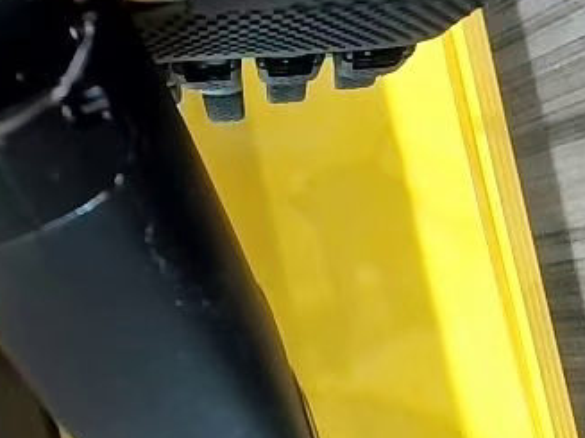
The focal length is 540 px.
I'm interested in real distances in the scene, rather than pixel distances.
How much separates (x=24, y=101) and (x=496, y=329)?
1.807 feet

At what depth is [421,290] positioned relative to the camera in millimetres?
604

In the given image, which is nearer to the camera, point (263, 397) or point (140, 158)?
point (140, 158)

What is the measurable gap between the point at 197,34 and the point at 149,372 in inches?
1.97

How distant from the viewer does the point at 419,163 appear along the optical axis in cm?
59.4

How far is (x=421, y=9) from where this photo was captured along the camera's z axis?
2.89 inches

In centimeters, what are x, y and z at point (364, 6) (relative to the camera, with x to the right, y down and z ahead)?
(0.9, -2.7, 7.2)

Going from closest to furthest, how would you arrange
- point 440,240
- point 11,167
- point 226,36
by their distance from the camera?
point 11,167
point 226,36
point 440,240

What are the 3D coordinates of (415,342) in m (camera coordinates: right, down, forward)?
(0.134, 0.136, 0.612)

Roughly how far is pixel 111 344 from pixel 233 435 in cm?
2.8

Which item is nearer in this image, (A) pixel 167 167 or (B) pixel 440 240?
(A) pixel 167 167

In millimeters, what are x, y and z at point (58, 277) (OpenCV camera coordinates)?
(-30, 7, 67)

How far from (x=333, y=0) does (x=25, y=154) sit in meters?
0.042

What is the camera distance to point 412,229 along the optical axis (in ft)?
1.989

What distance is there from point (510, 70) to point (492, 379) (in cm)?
41.1

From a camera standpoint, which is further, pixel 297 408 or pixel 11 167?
pixel 297 408

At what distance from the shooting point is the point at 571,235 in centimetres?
72.0

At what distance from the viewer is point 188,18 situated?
7.3 cm

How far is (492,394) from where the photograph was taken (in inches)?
21.69

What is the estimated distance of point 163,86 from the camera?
0.069m

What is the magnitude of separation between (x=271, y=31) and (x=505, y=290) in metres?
0.517

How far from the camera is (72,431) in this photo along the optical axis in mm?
82

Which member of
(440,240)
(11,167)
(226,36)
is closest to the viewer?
(11,167)
